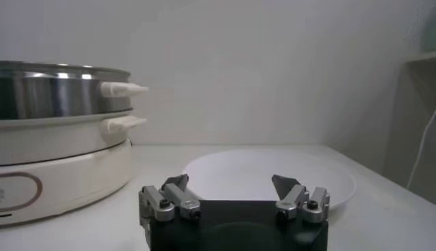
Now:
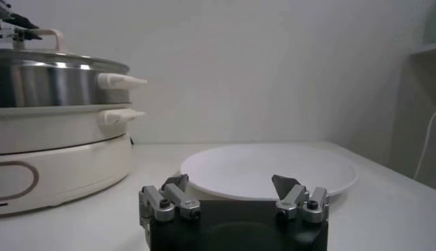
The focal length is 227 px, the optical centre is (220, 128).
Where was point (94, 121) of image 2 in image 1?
[96, 130]
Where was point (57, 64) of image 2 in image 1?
[59, 75]
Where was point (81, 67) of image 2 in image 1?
[83, 76]
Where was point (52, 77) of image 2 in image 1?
[54, 88]
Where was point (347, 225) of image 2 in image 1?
[346, 239]
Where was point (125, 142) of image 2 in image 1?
[126, 148]
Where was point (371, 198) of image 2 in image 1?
[369, 209]
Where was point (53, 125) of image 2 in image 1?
[55, 135]
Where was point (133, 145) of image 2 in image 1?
[132, 147]
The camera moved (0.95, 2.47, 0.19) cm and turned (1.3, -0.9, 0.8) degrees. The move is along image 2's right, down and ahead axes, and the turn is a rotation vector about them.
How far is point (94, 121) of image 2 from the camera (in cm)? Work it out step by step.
Same point in image 1: (96, 130)
Lens distortion: small
Corrected for the turn = (96, 130) rotated by (-1.3, 0.9, -0.8) degrees = (101, 137)
Shift in y = 137 - 121 = 16 px
Pixels from centre = 137 - 128 = 9 px
Depth = (focal length · move down - pixels from centre · move ahead) / shift = (227 · 2.47 - 9 · 0.19) / 16 = (560.69 - 1.71) / 16 = 558.98 / 16 = 34.9 cm
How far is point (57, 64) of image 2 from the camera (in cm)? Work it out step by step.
Same point in image 1: (59, 75)
Lens distortion: small
Corrected for the turn = (59, 75) rotated by (-1.3, 0.9, -0.8) degrees = (64, 83)
Shift in y = 83 - 64 = 19 px
Pixels from centre = 83 - 128 = -45 px
Depth = (focal length · move down - pixels from centre · move ahead) / shift = (227 · 2.47 - (-45) · 0.19) / 19 = (560.69 - (-8.55)) / 19 = 569.24 / 19 = 30.0 cm
